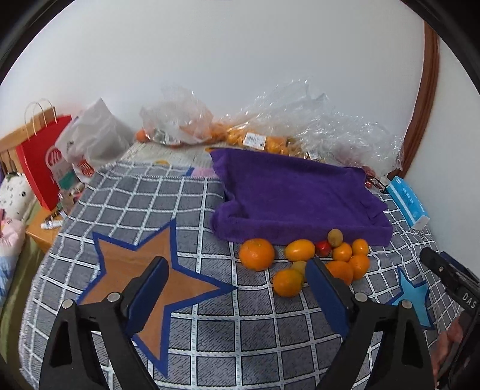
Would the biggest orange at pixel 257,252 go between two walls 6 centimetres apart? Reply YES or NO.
YES
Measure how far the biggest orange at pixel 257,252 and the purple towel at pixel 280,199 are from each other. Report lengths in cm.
The biggest orange at pixel 257,252 and the purple towel at pixel 280,199 are 14.5 centimetres apart.
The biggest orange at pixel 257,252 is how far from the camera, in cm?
Looking through the camera, the biggest orange at pixel 257,252 is about 20.5 centimetres away.
